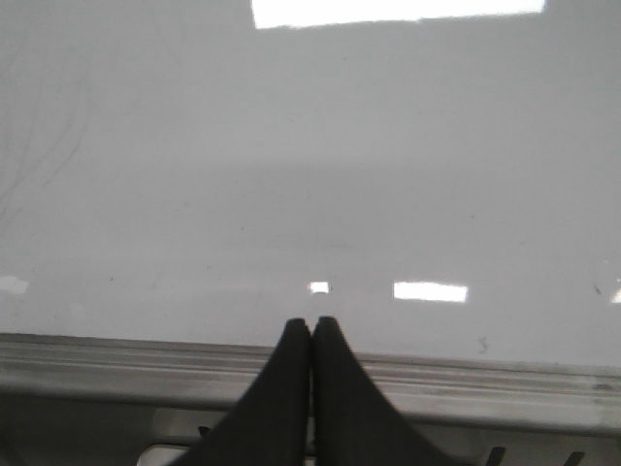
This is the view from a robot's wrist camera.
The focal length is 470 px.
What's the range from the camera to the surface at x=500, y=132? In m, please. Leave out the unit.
0.162
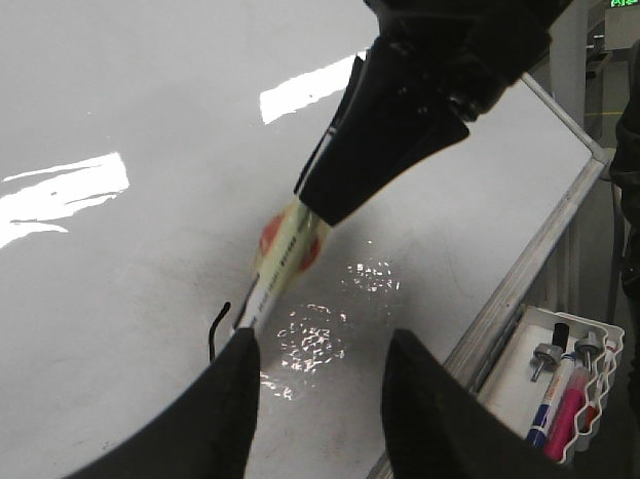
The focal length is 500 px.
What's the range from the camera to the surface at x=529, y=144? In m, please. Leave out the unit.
0.543
